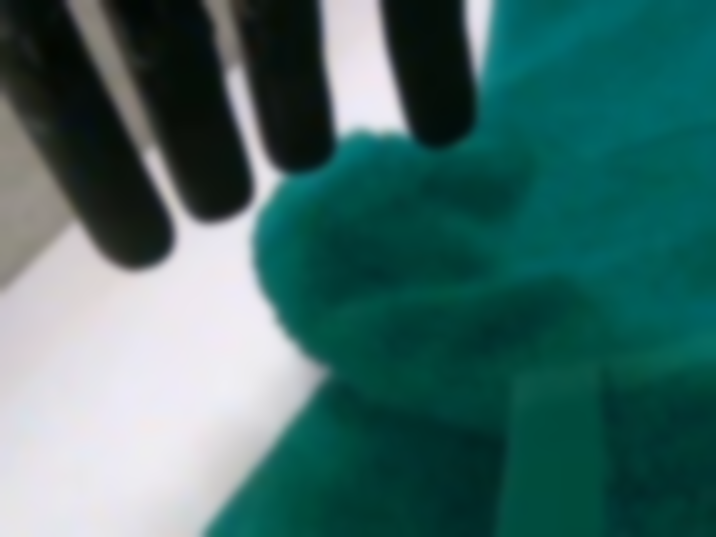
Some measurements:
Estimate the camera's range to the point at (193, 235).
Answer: 46.7 cm.
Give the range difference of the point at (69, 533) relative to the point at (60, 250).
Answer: -25.6 cm.
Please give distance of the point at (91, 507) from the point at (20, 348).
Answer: 19.6 cm.
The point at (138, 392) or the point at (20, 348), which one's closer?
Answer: The point at (138, 392).
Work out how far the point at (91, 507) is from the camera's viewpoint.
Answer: 32.8 cm.
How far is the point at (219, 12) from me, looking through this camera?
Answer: 64.1 cm.
